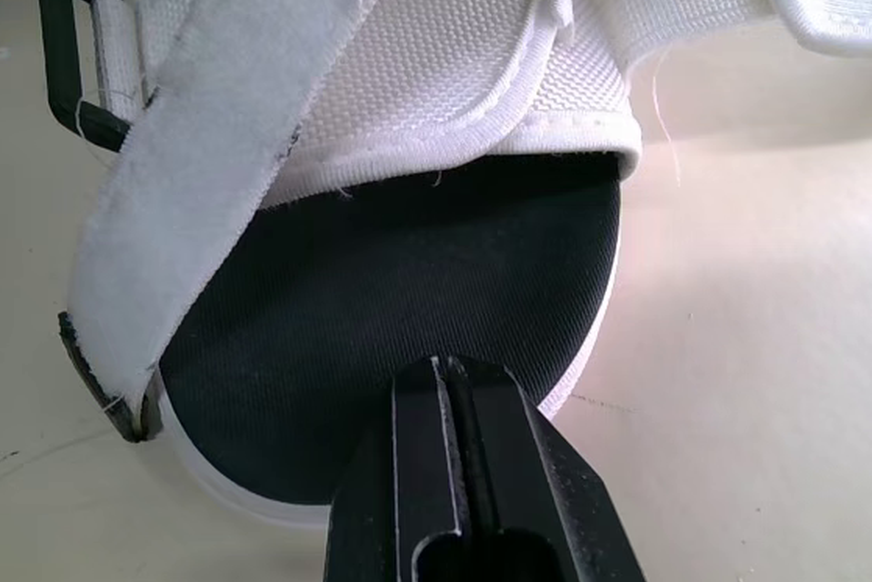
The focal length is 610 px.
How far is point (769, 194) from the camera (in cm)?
12.2
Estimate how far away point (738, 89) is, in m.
0.131
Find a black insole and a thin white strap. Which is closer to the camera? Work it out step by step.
Black insole: at (482, 259), depth: about 11.6 cm
Thin white strap: at (267, 27), depth: about 7.0 cm
Compare the depths: 7.0 < 11.6
Answer: thin white strap
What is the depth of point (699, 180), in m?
0.121
